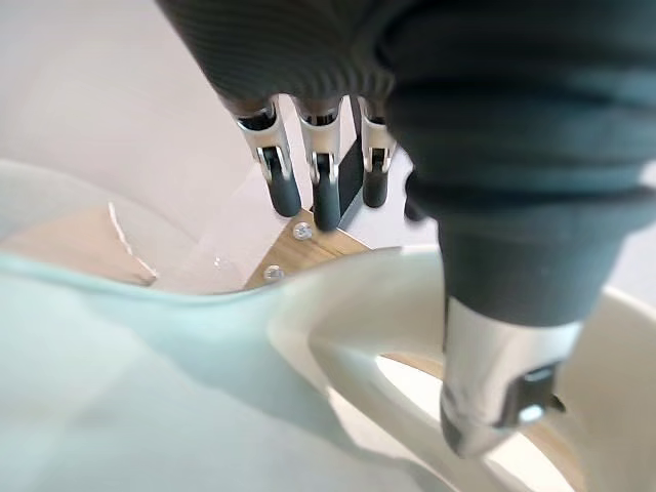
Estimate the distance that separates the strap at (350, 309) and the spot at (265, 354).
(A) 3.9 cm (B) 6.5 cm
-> A
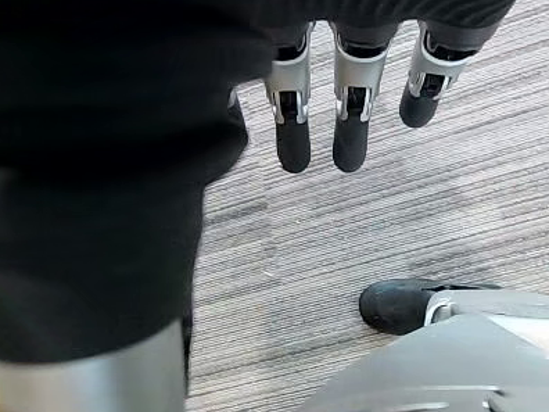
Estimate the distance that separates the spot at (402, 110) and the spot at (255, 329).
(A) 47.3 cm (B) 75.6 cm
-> A
